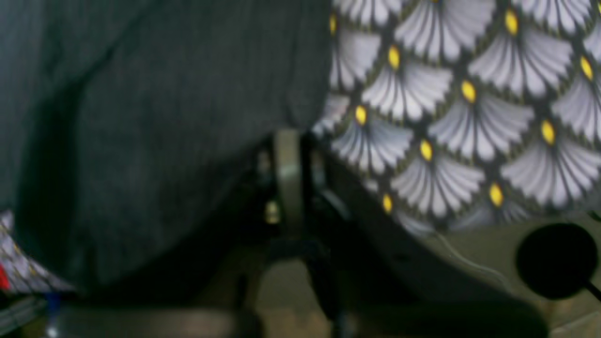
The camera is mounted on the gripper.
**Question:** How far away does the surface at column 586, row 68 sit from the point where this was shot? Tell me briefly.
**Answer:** It's 0.079 m away.

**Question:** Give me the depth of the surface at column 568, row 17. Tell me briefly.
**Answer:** Roughly 0.079 m.

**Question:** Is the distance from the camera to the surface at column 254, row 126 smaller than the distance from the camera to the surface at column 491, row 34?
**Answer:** no

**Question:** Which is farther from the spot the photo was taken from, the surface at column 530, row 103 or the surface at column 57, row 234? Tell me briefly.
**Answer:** The surface at column 57, row 234, by depth.

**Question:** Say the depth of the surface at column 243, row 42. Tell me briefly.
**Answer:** That's 0.114 m.

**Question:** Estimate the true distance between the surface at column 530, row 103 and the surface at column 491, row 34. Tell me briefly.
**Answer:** They're about 0.027 m apart.

